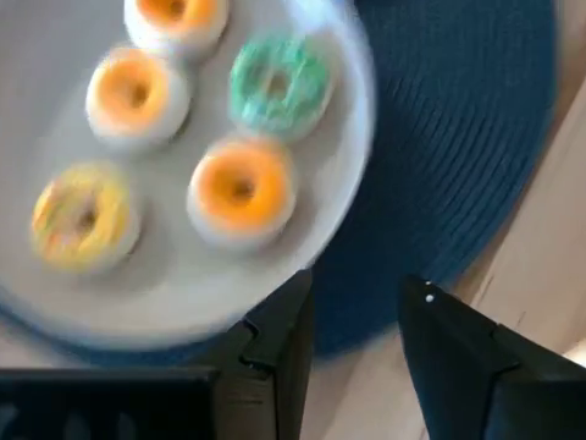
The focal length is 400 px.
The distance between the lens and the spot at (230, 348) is 6.4 cm.
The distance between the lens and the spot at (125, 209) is 19.0 cm.
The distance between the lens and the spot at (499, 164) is 18.9 cm.
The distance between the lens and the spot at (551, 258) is 18.0 cm.
